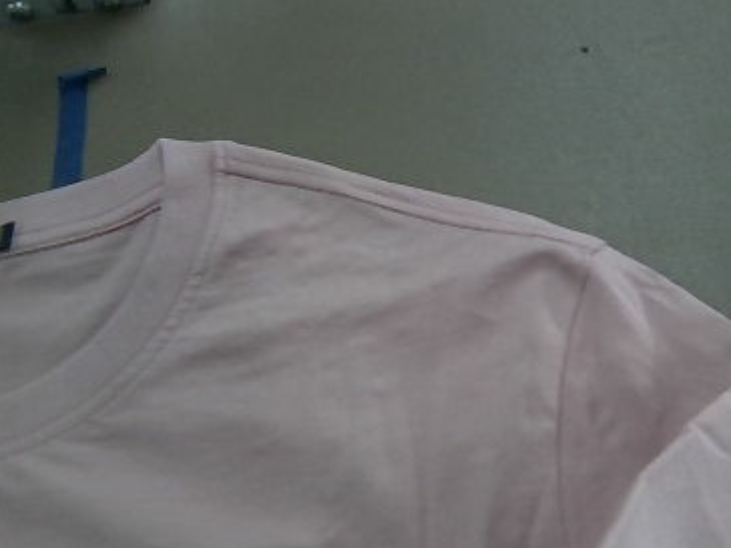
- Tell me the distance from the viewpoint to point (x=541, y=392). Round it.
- As far as I can tell, point (x=541, y=392) is 27 cm from the camera.
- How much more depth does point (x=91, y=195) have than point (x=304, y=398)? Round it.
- With point (x=304, y=398) set to zero depth, point (x=91, y=195) sits at 5 cm.
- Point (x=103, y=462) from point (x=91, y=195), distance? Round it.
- The distance separating point (x=103, y=462) and point (x=91, y=195) is roughly 9 cm.
